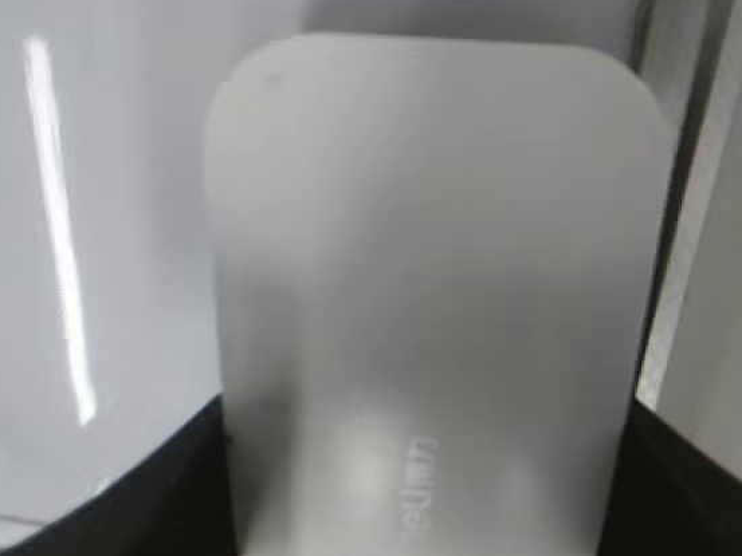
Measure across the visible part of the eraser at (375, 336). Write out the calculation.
Physical span ≈ 6.0 cm
Endpoints: (220, 336), (638, 336)
Apparent span = 638 − 220 = 418 px
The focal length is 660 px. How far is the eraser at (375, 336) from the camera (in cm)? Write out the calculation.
Depth = focal length × physical span ÷ apparent span = 660 × 6.0 ÷ 418 = 9.5 cm
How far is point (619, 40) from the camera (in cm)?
11.4
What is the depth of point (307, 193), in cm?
8.7
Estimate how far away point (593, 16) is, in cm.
11.3
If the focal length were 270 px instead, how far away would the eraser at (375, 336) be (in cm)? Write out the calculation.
Depth = focal length × physical span ÷ apparent span = 270 × 6.0 ÷ 418 = 3.9 cm
